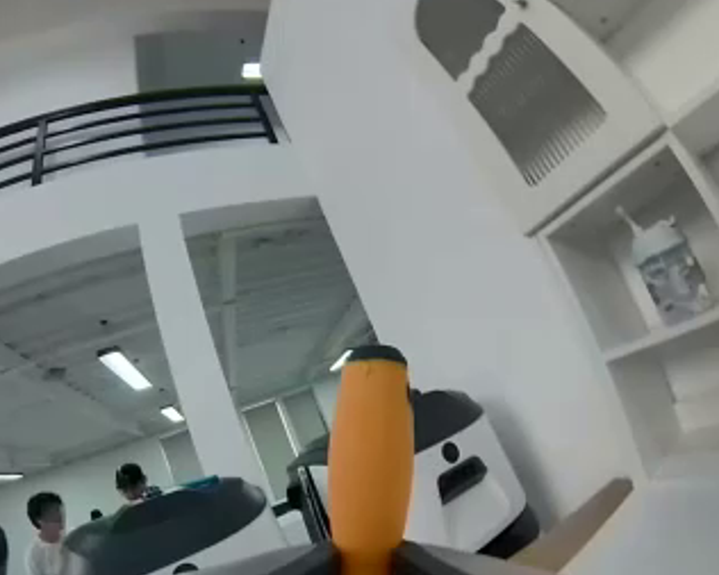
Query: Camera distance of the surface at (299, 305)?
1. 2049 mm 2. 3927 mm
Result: 2.
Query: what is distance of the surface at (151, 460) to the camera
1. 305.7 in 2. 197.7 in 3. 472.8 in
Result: 2.
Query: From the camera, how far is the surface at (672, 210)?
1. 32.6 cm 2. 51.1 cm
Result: 2.
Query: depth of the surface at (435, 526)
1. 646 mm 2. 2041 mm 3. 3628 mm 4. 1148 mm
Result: 1.
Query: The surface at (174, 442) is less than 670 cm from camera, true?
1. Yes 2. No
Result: 1.
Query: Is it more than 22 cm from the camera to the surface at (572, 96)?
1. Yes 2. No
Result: 1.
